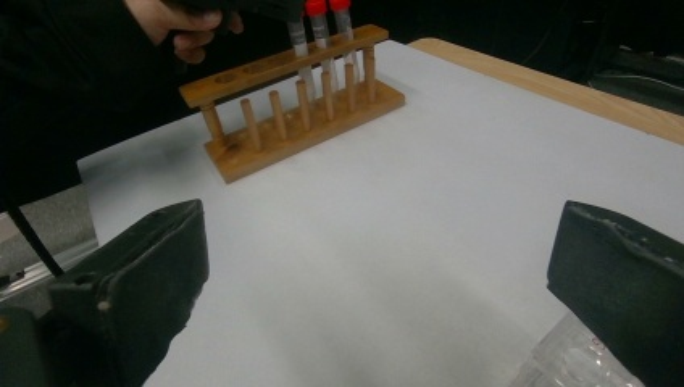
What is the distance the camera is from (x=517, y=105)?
1.379ft

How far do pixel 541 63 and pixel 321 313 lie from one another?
1536 mm

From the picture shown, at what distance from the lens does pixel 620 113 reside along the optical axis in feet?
1.387

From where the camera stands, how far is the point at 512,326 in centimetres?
23.0

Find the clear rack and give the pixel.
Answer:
[567, 357]

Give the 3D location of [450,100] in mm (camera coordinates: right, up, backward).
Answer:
(138, 117, -442)

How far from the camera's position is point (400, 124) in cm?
41.3

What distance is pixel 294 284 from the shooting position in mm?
268

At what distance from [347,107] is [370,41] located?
0.257 feet

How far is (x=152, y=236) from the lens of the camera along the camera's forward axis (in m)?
0.069

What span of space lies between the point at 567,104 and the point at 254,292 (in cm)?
44.3

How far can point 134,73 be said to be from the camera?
31.5cm

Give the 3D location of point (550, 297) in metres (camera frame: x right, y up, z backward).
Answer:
(0.146, -0.073, -0.242)

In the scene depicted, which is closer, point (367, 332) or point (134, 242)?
point (134, 242)

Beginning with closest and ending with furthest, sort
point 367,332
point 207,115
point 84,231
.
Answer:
point 367,332
point 207,115
point 84,231

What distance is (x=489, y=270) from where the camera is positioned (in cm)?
26.2

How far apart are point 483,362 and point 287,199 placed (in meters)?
0.210

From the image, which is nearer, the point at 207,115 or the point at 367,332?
the point at 367,332
